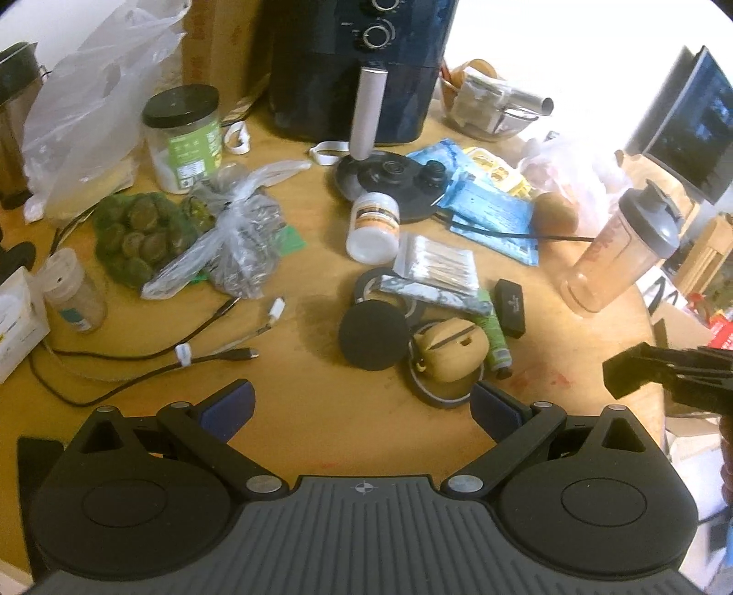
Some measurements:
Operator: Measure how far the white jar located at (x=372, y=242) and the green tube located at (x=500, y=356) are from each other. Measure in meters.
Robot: approximately 0.158 m
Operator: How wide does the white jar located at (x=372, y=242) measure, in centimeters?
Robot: approximately 4.7 cm
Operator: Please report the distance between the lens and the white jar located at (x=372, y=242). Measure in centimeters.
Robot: approximately 31.6 cm
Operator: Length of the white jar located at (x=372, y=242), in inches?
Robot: approximately 2.9 in
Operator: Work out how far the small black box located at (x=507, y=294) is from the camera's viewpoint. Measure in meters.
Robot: approximately 0.341 m
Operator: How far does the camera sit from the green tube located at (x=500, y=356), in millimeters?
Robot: approximately 288 mm
